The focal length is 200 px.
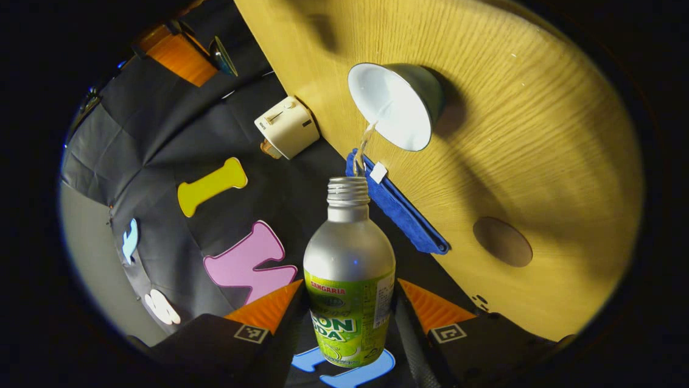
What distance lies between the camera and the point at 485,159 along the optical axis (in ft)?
0.380

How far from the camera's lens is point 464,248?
0.274 m

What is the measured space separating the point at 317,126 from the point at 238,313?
2.216 ft

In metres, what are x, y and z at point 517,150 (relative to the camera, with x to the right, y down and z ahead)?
(0.103, -0.031, 0.081)

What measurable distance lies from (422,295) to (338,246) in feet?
0.223

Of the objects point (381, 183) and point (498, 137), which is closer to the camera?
point (498, 137)

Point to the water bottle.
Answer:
[349,278]

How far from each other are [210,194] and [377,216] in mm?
641

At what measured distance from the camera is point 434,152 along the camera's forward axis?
17.6cm

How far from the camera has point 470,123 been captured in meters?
0.104

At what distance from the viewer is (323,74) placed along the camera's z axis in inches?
10.16

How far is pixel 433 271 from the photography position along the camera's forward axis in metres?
0.517

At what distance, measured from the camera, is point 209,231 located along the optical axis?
588 millimetres

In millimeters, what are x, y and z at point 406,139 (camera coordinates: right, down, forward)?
(41, -42, 122)

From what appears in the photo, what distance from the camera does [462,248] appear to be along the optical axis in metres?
0.281

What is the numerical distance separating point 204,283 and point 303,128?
726 mm

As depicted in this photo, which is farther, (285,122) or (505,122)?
(285,122)
